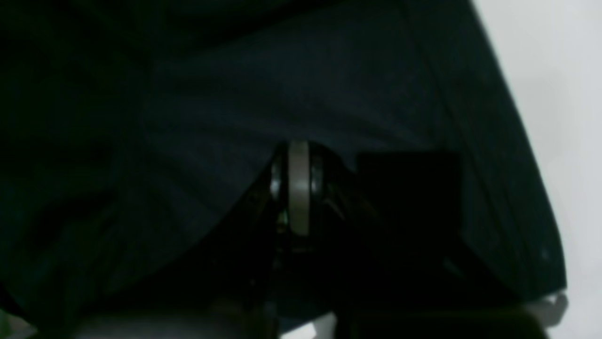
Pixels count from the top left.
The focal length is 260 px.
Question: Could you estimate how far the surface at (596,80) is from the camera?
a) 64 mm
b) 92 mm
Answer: b

